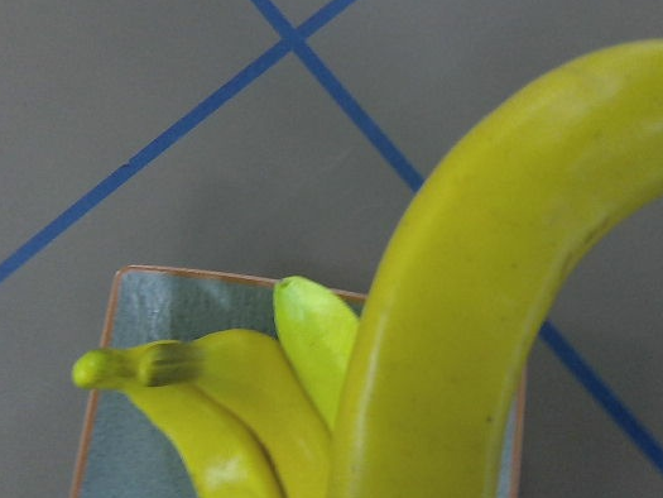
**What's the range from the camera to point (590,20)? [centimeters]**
approx. 35.4 centimeters

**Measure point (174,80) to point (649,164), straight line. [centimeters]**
approx. 33.5 centimeters

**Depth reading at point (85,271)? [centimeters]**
approx. 38.1 centimeters

